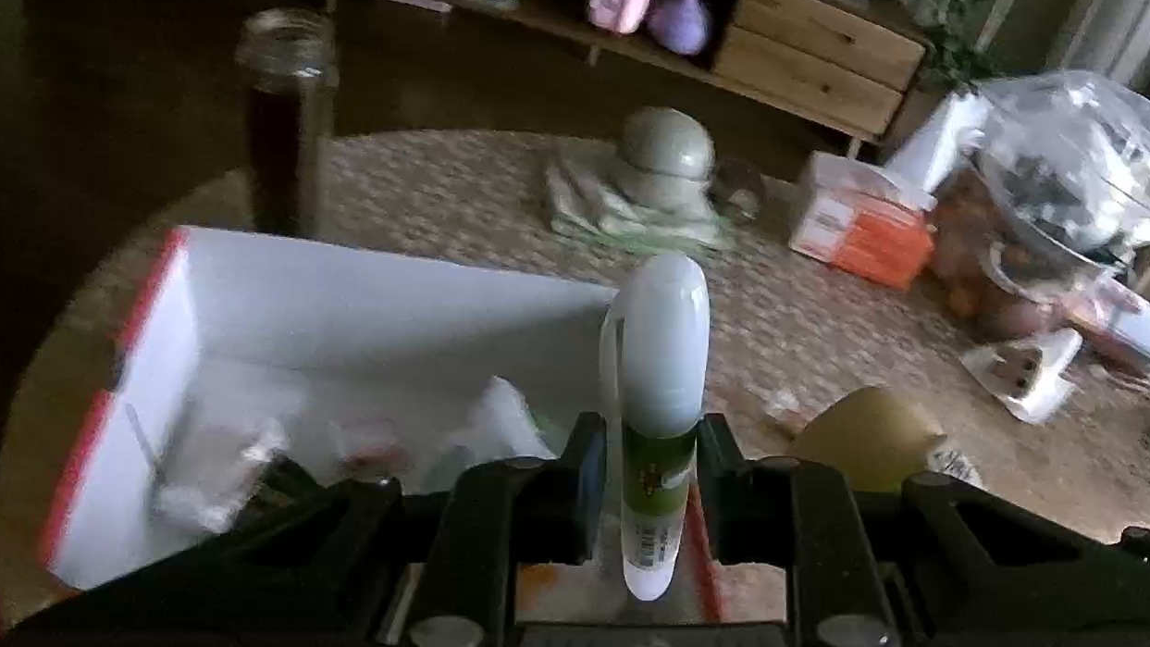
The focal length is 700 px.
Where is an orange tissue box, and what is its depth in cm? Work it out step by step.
Location: (859, 221)
Opposite edges: (846, 269), (883, 171)
Apparent size = sqrt((883 - 846)**2 + (269 - 171)**2) = 105 px
True size ~ 10.3 cm
Depth = focal length * true size / apparent size = 700 * 10.3 / 105 = 68.7 cm
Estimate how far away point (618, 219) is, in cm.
59.8
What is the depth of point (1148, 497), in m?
0.551
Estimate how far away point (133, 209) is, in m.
1.079
